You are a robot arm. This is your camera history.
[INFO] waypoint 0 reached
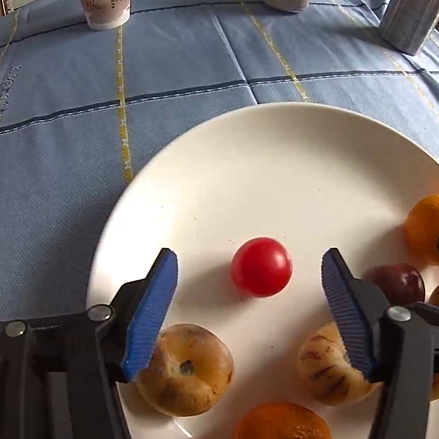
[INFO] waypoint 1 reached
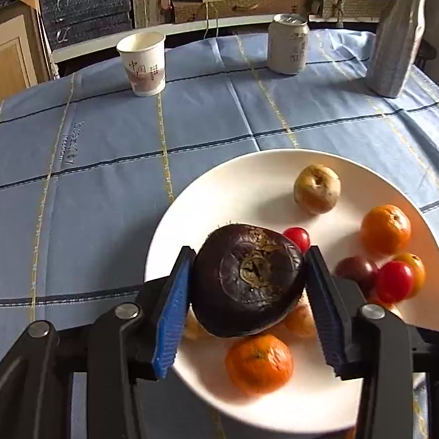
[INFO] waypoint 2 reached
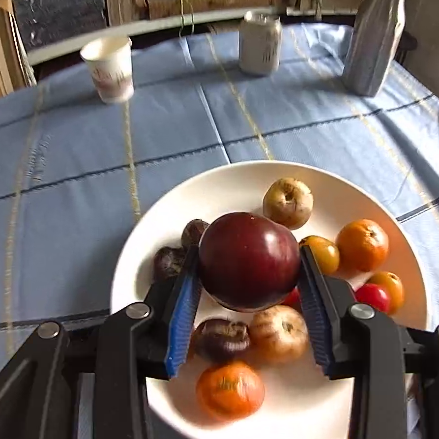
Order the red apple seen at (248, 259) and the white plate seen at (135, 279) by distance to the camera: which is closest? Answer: the red apple
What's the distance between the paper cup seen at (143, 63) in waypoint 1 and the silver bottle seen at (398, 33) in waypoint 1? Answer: roughly 37.8 cm
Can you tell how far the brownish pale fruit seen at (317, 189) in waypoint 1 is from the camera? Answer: roughly 26.8 cm
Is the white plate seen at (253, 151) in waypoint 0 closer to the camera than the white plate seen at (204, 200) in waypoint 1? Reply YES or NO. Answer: YES
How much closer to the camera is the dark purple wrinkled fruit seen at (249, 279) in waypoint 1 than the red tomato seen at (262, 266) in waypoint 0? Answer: 3.5 cm
